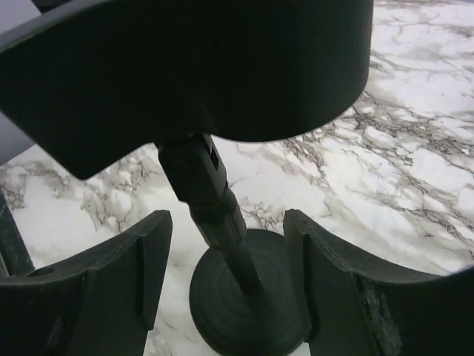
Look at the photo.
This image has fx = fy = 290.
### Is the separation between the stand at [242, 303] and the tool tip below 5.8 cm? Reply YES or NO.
NO

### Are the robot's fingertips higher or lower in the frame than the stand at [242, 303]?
higher

